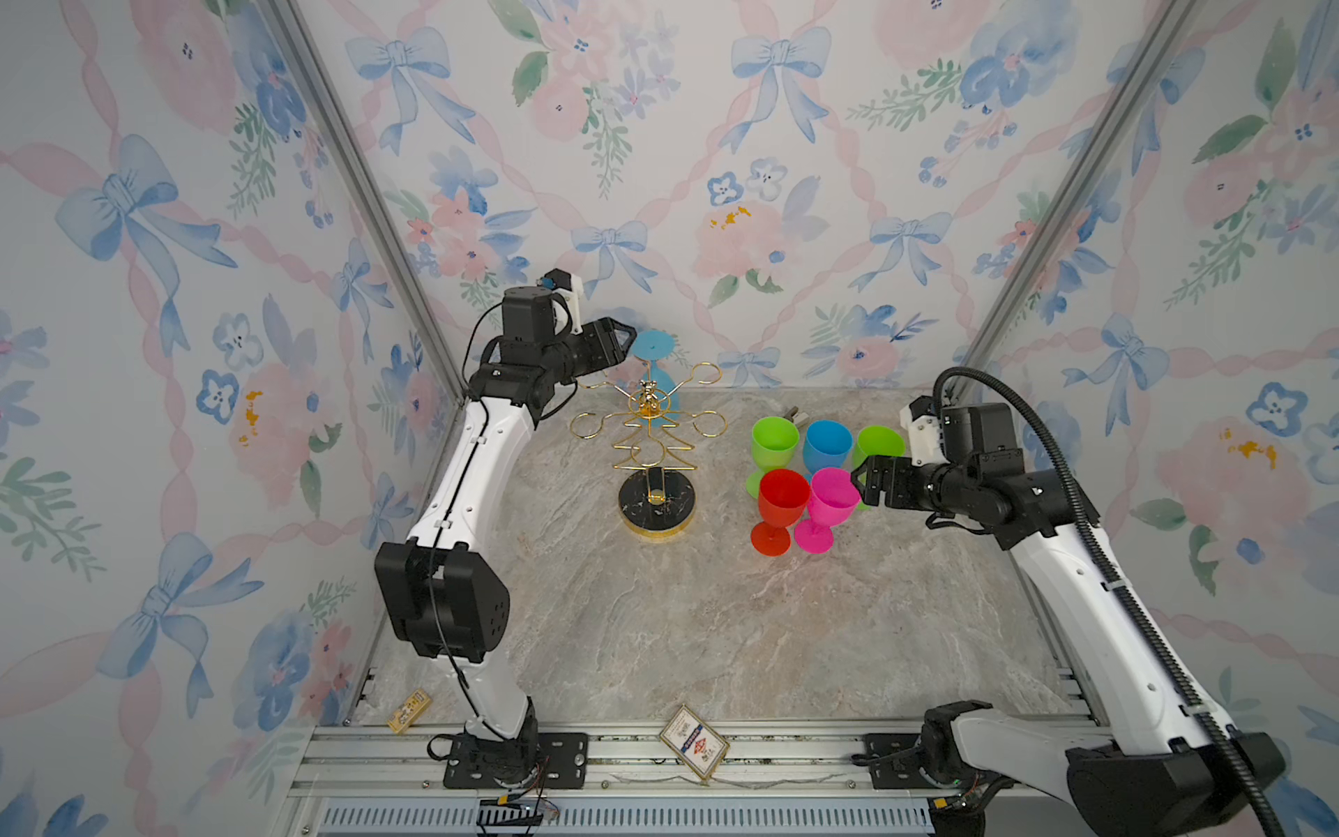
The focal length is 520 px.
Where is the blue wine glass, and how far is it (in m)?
(826, 443), 0.930 m
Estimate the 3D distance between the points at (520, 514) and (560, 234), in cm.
54.0
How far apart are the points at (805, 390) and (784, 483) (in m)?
0.441
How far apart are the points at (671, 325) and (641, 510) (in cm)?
41.4
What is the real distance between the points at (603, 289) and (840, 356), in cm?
55.5
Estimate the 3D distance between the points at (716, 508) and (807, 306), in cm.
46.5
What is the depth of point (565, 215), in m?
0.944
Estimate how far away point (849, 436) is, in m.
0.937
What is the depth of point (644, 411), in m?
0.808
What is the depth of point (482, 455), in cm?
53.1
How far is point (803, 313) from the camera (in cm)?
110.9
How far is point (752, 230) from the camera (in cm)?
96.4
